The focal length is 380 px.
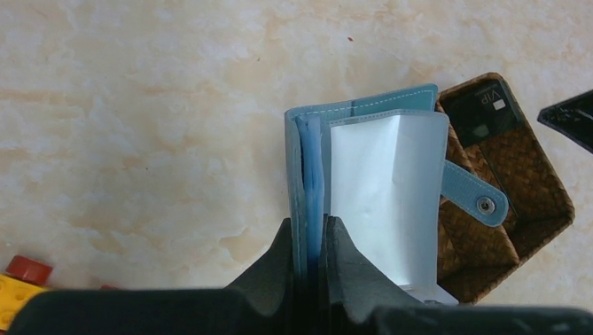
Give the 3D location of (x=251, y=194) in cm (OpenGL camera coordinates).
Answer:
(-4.4, -2.6, -37.6)

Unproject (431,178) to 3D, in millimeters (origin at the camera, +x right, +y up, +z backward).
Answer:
(62, -5, -174)

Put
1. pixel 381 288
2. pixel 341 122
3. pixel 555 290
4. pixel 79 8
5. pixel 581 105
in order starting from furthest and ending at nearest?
1. pixel 555 290
2. pixel 79 8
3. pixel 581 105
4. pixel 341 122
5. pixel 381 288

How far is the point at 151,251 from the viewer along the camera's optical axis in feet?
1.095

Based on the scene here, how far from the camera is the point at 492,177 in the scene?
19.03 inches

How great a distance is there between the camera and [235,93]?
0.398m

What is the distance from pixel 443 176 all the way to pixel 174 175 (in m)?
0.250

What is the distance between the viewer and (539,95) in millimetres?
559

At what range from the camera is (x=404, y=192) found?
0.557 ft

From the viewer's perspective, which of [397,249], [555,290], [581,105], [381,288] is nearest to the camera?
[381,288]

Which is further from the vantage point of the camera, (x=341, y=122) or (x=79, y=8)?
(x=79, y=8)

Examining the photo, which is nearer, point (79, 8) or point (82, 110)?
point (82, 110)

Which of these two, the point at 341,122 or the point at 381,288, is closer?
the point at 381,288

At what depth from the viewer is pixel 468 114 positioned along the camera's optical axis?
42.4cm

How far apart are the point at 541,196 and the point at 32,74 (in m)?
0.540

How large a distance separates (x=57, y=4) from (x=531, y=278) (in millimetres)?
601

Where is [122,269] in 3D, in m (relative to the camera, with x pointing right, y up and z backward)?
(-0.145, -0.085, -0.323)

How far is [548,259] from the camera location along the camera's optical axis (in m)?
0.481

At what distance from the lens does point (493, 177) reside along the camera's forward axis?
48.4 centimetres

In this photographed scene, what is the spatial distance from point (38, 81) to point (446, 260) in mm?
442

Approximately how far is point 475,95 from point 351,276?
0.399 meters

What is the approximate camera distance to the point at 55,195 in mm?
322

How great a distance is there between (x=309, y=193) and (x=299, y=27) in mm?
380
